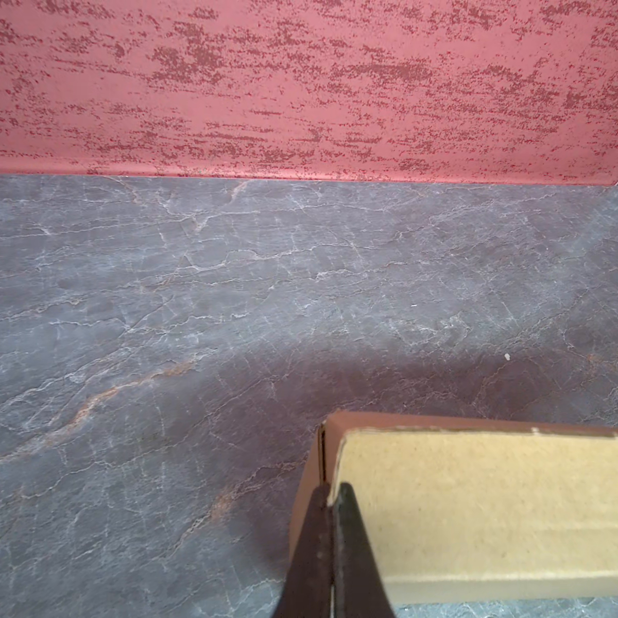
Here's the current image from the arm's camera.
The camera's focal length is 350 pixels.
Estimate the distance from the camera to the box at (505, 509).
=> 103 mm.
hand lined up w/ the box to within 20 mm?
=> No.
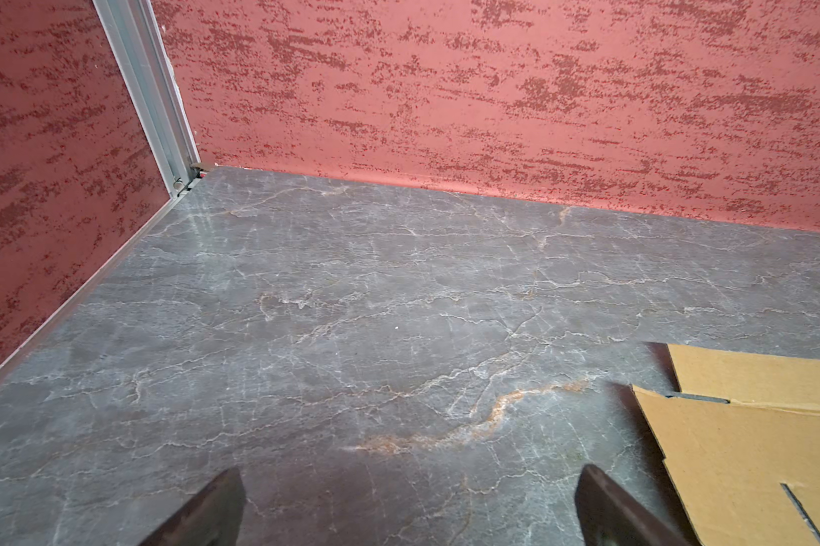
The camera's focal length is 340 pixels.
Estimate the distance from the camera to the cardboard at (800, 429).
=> 232 mm.
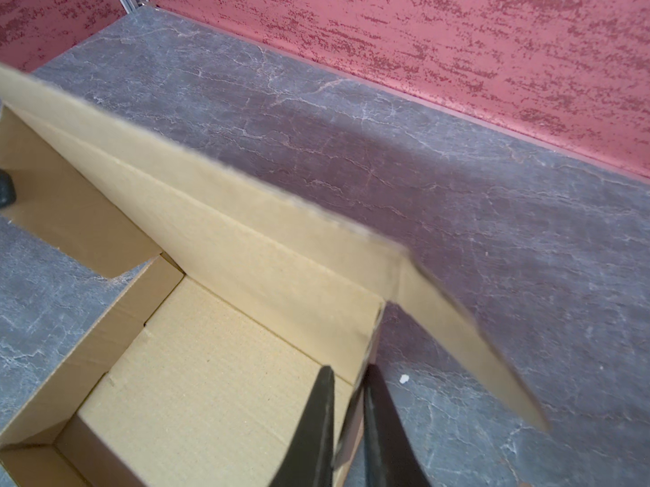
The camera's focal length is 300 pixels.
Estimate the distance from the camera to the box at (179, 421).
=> 221 mm.
